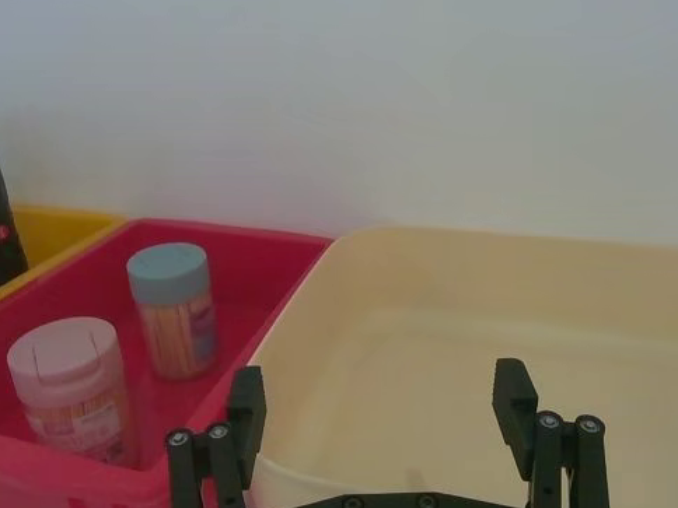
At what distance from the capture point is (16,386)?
0.850 feet

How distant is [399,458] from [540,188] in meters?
0.204

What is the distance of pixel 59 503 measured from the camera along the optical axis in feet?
0.796

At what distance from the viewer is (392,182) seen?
1.333 ft

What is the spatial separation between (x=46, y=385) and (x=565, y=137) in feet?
1.087

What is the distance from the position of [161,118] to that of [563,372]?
35.0cm

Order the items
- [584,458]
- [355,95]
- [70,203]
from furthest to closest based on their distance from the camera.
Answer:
[70,203], [355,95], [584,458]

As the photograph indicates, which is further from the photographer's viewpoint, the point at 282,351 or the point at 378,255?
the point at 378,255

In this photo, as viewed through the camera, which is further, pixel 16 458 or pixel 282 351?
pixel 282 351

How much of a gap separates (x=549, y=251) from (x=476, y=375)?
0.337 feet

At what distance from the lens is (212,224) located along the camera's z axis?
1.440 feet

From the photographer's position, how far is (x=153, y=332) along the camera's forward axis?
1.152 ft

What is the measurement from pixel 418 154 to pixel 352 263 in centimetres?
9.1

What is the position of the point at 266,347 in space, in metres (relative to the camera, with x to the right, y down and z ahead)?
(-0.036, 0.047, 0.275)

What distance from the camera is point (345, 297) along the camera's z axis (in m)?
0.396

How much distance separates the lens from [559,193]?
375 millimetres

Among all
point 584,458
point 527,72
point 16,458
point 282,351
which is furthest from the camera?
point 527,72

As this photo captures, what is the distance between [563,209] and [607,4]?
0.131m

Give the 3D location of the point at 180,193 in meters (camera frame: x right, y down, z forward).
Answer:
(-0.130, -0.049, 0.454)

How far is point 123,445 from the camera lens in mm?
290

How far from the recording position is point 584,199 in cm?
37.1

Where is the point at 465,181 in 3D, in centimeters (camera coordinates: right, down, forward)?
(9.0, -5.2, 39.0)

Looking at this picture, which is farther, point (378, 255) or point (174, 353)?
point (378, 255)
